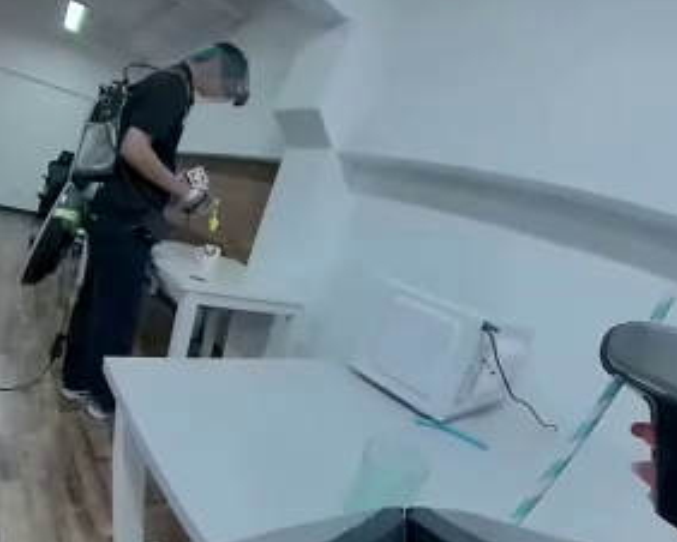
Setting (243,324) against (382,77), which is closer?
(382,77)

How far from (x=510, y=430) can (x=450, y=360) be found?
1.052 ft

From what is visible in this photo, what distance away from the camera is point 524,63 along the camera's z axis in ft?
4.028

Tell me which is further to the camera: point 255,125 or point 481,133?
point 255,125

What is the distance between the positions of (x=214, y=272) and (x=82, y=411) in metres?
0.903

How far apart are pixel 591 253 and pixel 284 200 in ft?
4.935

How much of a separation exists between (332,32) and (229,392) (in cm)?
188.0

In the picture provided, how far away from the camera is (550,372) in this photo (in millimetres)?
1048

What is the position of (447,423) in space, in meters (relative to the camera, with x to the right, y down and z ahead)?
(0.238, 0.337, 0.727)

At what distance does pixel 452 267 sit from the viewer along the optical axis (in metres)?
1.400

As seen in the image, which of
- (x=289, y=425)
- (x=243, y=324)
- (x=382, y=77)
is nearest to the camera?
(x=289, y=425)

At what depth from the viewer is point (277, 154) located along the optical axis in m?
2.344

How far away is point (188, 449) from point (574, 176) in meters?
1.238

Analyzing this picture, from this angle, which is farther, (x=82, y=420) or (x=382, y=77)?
(x=382, y=77)

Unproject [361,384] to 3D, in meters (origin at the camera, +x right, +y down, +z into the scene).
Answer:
(0.050, 0.270, 0.830)

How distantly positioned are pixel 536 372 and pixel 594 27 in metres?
1.324

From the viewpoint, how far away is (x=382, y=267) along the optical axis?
1643 mm

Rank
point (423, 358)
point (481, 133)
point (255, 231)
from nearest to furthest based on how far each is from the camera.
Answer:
point (423, 358) < point (481, 133) < point (255, 231)

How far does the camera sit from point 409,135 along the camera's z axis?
1525 millimetres

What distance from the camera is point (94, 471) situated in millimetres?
1145

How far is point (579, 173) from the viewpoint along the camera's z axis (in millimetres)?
1004

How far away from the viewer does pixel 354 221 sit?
1.837 meters

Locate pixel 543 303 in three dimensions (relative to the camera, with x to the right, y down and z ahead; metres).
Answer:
(0.705, 0.096, 1.122)
